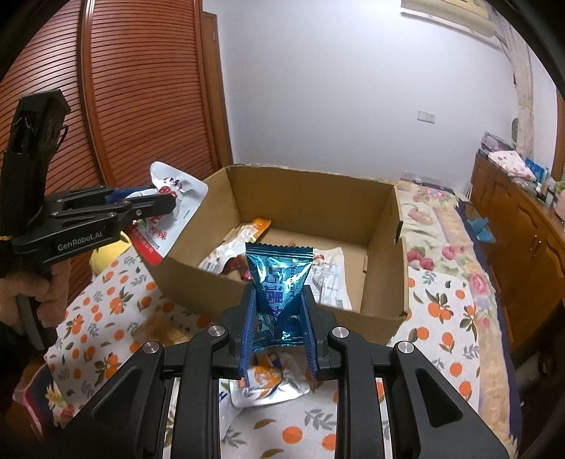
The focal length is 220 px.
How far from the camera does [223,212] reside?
0.406 m

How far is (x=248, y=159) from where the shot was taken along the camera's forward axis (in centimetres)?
234.3

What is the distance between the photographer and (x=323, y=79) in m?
1.540

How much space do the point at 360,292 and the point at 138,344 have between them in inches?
13.06

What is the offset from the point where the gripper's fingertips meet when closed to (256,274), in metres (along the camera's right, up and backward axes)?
(-0.012, 0.015, 0.015)

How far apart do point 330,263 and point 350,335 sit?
0.260 m

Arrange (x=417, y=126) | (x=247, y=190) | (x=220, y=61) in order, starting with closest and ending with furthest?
1. (x=247, y=190)
2. (x=417, y=126)
3. (x=220, y=61)

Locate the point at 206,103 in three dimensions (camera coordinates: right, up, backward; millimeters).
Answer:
(-408, 755, -1052)

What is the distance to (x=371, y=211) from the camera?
33.4 centimetres

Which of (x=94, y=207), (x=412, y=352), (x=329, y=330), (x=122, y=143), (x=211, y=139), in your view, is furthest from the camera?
(x=211, y=139)

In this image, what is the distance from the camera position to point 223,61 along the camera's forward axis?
1.689m

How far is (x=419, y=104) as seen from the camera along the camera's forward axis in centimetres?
132.4

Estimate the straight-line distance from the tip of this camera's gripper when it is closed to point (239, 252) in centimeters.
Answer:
23.6

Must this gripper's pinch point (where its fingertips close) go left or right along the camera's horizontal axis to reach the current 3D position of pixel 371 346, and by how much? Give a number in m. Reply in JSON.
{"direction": "right", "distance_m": 0.036}

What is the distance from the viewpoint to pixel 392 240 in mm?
231

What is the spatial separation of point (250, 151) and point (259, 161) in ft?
0.486

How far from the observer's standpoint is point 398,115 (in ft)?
4.856

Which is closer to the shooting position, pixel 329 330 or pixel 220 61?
pixel 329 330

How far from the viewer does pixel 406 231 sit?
828 millimetres

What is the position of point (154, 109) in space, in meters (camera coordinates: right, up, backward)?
(-0.565, 0.574, -0.765)

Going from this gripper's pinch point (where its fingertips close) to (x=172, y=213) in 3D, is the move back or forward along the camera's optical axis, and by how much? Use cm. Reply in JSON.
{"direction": "forward", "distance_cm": 5.7}

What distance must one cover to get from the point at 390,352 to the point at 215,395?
0.212ft

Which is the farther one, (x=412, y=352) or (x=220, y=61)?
(x=220, y=61)

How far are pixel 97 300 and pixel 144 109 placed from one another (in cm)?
83.6

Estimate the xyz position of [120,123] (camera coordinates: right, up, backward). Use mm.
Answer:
(-637, 453, -629)

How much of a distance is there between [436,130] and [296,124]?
4.417 ft

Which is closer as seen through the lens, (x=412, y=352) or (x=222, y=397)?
(x=412, y=352)
